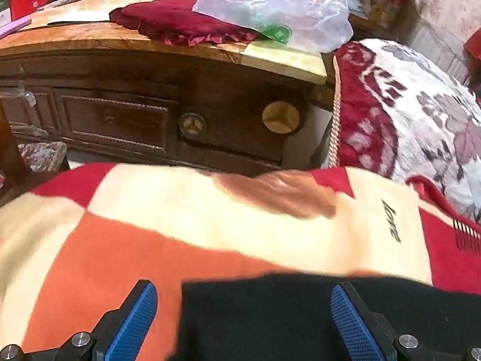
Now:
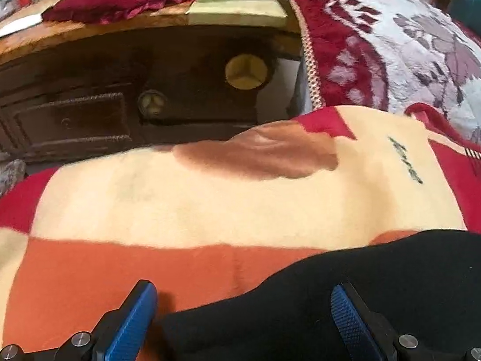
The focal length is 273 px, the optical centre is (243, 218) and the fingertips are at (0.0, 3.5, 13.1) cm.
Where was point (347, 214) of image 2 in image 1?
[331, 252]
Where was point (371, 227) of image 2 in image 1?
[347, 265]
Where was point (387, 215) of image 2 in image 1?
[362, 259]
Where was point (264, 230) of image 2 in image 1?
[267, 250]
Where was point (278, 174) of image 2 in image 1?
[286, 212]
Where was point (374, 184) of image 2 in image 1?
[358, 234]
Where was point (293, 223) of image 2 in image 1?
[289, 250]
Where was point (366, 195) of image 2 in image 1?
[349, 242]
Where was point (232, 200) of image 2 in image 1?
[249, 223]
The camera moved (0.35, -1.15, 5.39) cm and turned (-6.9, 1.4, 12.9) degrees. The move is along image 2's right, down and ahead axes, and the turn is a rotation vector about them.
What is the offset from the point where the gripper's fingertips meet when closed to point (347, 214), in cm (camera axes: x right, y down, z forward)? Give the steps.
Match in image 1: (331, 252)
Lens distortion: small
With the camera's turn undone = (331, 252) rotated by (6.9, -1.4, -12.9) degrees = (325, 200)
Parallax in x = 325 − 347 = -22 px
Pixels from centre = 325 − 243 = 82 px
Depth = (focal length × move right − pixels from centre × move ahead) / parallax = (273 × 0.35 − 82 × 5.39) / (-22) = (95.55 − 441.98) / (-22) = -346.43 / (-22) = 15.7 cm
Right of the camera ≈ 6.3 cm
Down from the camera ≈ -0.2 cm
From the fingertips = (right, down, depth) − fingertips = (6.3, -0.2, 15.7) − (0.0, 3.5, 13.1) = (6.3, -3.7, 2.6) cm
Between the fingers? no
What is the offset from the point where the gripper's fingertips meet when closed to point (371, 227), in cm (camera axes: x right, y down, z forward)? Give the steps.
Match in image 1: (347, 265)
Lens distortion: large, but it has little effect on this depth
With the camera's turn undone = (347, 265) rotated by (6.9, -1.4, -12.9) degrees = (343, 209)
Parallax in x = 343 − 371 = -28 px
Pixels from centre = 343 − 243 = 100 px
Depth = (focal length × move right − pixels from centre × move ahead) / parallax = (273 × 0.35 − 100 × 5.39) / (-28) = (95.55 − 539) / (-28) = -443.45 / (-28) = 15.8 cm
Right of the camera ≈ 8.0 cm
Down from the camera ≈ 0.6 cm
From the fingertips = (right, down, depth) − fingertips = (8.0, 0.6, 15.8) − (0.0, 3.5, 13.1) = (8.0, -2.9, 2.7) cm
Between the fingers? no
